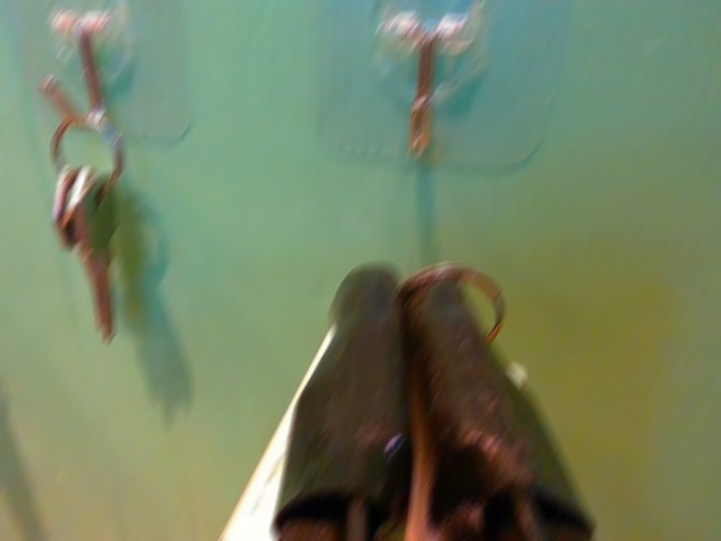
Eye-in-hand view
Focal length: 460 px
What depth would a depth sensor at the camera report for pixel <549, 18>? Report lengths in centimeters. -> 9.9
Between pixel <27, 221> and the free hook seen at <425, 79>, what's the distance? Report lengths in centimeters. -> 15.1
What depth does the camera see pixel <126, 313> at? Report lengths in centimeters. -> 17.0
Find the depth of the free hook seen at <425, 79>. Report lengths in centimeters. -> 11.0
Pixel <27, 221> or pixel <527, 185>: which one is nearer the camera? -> pixel <527, 185>
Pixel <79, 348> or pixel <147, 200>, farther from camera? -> pixel <79, 348>
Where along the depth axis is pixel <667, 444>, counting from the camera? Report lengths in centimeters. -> 13.2
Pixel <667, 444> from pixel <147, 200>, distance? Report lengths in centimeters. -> 17.8
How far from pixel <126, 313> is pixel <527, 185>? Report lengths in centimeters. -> 14.8
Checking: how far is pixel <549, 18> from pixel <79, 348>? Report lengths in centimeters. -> 20.1
